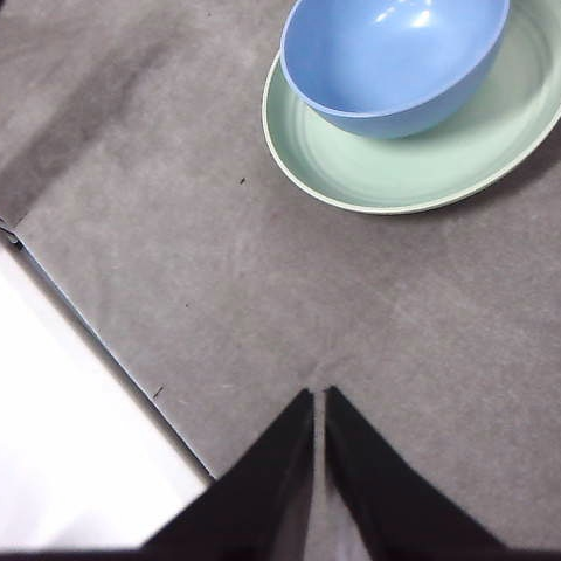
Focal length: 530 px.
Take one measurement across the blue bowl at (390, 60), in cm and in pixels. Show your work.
Real size ~ 11.8 cm
Edges: (282, 69), (487, 69)
Size in pixels = 487 - 282 = 205 px
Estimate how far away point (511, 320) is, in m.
0.280
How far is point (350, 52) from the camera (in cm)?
36.2
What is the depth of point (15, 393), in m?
0.378
